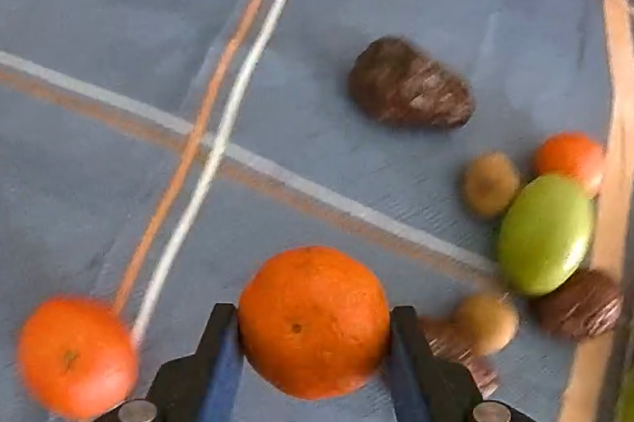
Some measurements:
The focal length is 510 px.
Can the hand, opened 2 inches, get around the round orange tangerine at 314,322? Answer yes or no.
Yes.

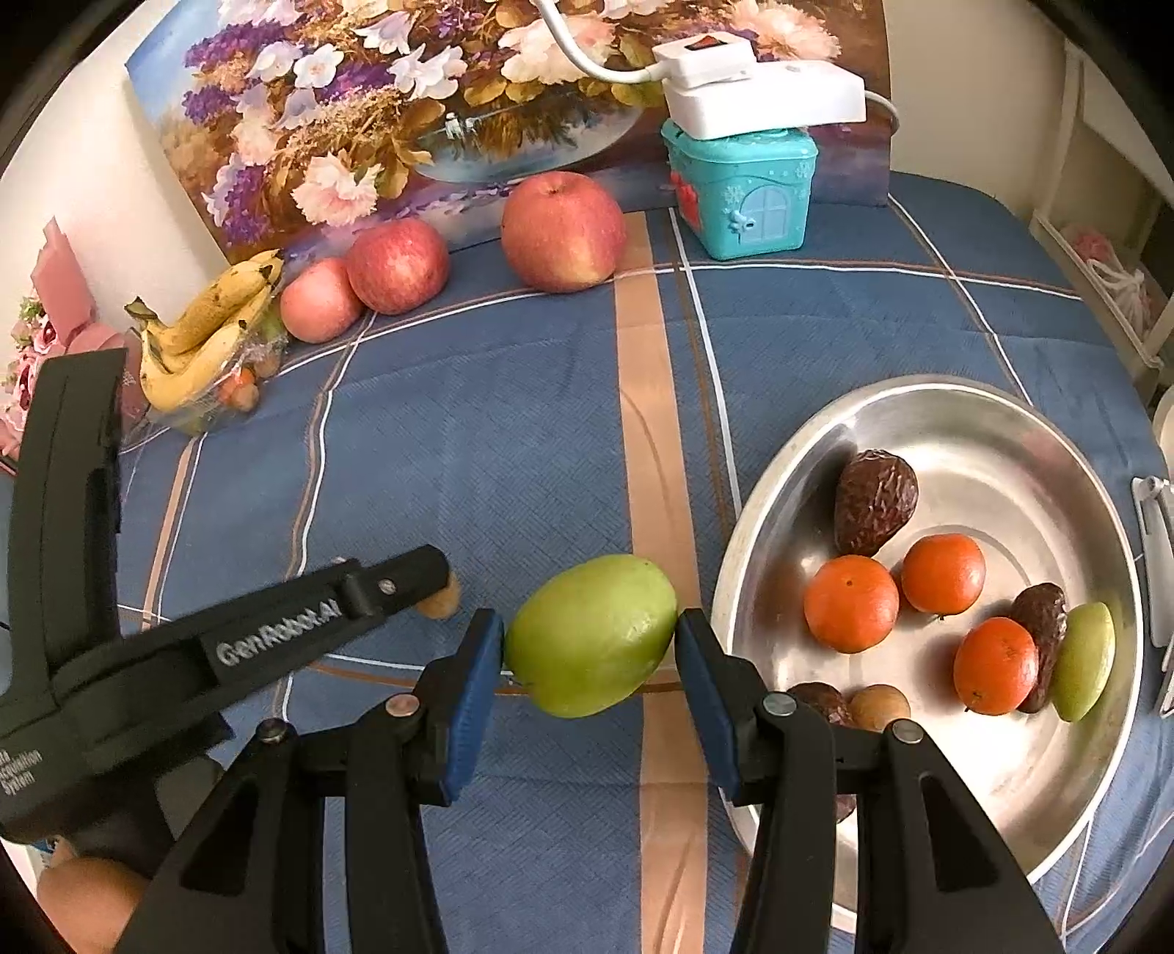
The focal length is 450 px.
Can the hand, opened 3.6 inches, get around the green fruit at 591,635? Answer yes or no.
Yes.

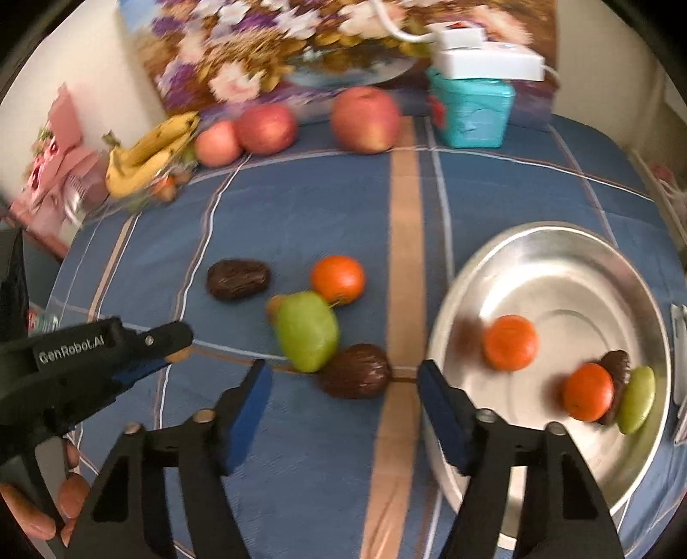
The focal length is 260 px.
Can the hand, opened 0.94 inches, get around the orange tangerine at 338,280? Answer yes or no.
No.

